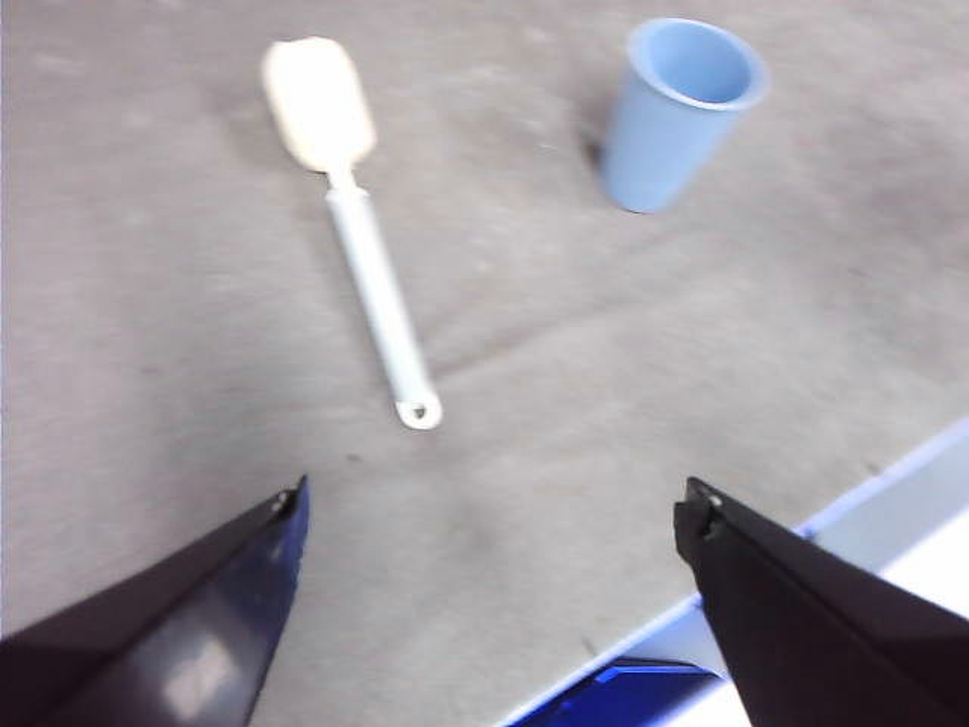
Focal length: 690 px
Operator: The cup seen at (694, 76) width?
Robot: Best guess: 2.8 inches.
